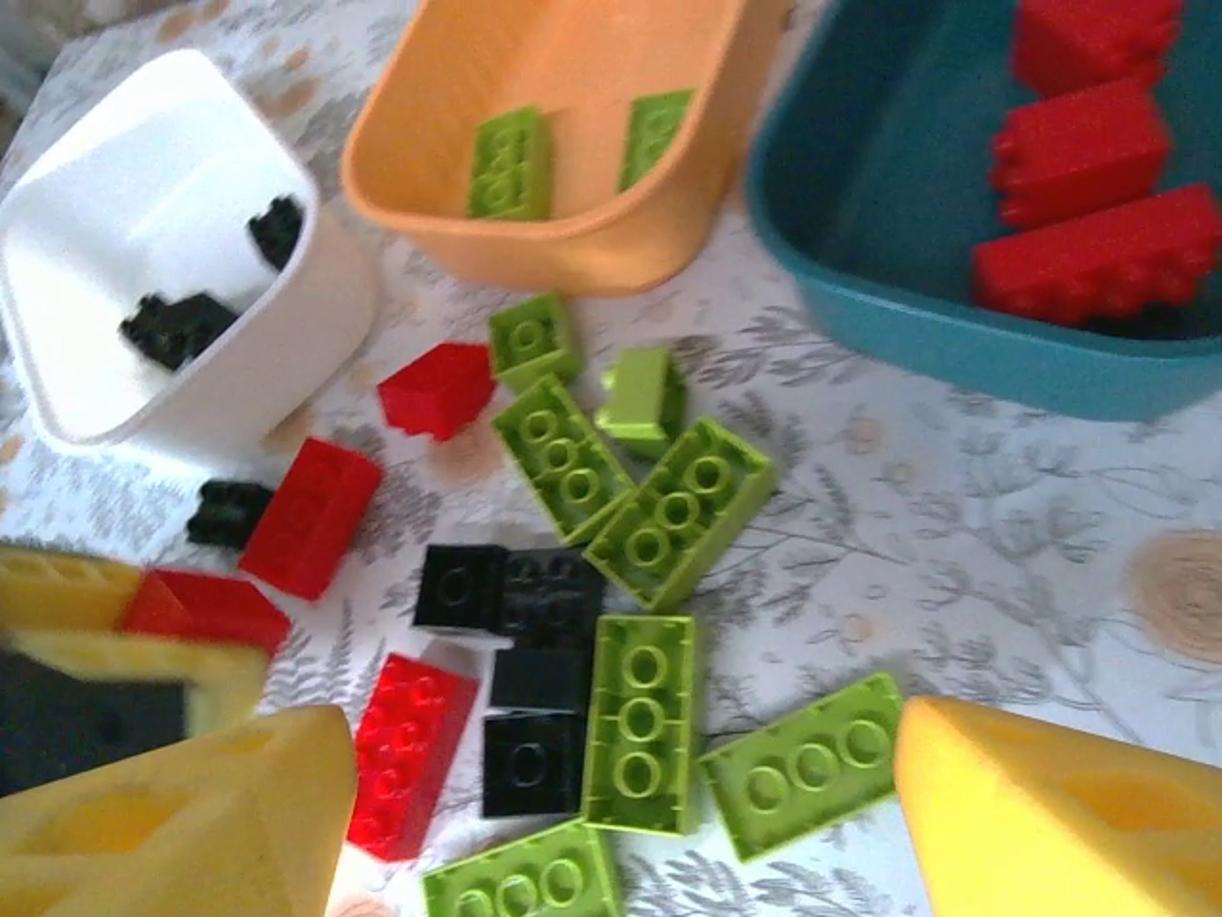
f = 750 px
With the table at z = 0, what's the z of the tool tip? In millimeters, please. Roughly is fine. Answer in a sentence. The tips are 158mm up.
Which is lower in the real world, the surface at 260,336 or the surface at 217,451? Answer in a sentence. The surface at 217,451 is lower.
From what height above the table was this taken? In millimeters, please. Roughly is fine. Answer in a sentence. It's 252mm up.
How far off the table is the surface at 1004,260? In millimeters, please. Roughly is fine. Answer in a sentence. It's 35mm up.
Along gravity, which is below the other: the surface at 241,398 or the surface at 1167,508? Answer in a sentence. It's the surface at 1167,508.
